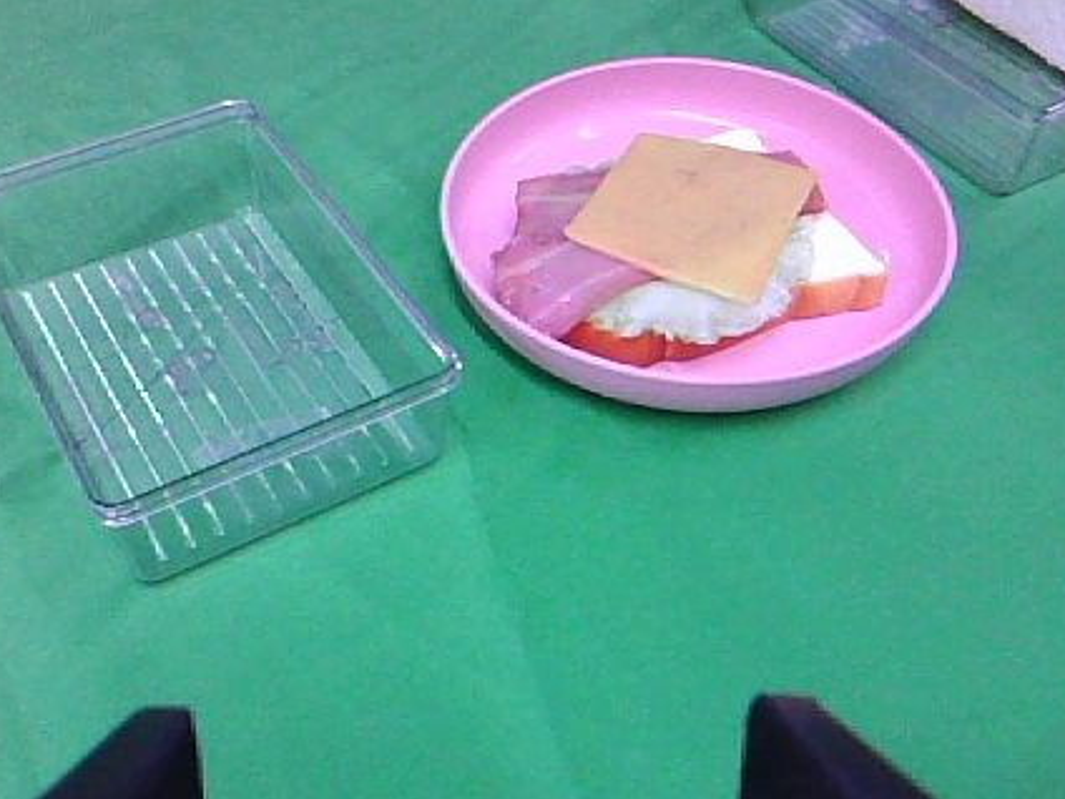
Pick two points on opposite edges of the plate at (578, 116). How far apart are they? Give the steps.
Actual span ~ 20.7 cm
Edge pixels: (443, 234), (955, 234)
Apparent span = 955 - 443 = 512 px
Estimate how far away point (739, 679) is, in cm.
40.6
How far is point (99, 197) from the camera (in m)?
0.520
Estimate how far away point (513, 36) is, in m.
0.654
